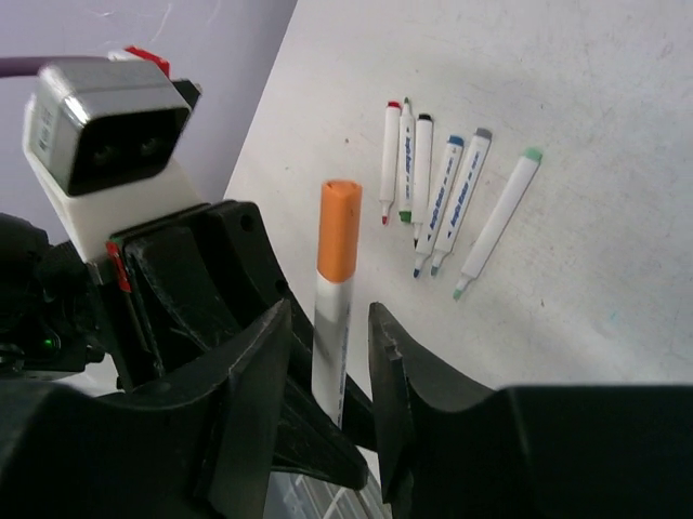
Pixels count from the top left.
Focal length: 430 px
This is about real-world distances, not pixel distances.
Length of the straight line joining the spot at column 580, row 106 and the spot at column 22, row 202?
Approx. 688 millimeters.
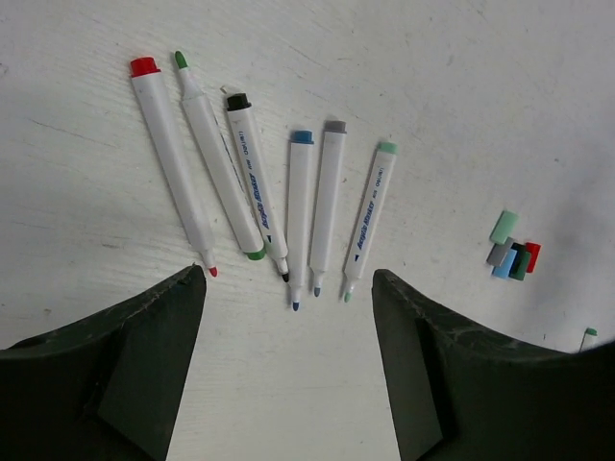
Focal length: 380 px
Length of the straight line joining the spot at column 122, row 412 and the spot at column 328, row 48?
Approx. 202 millimeters.
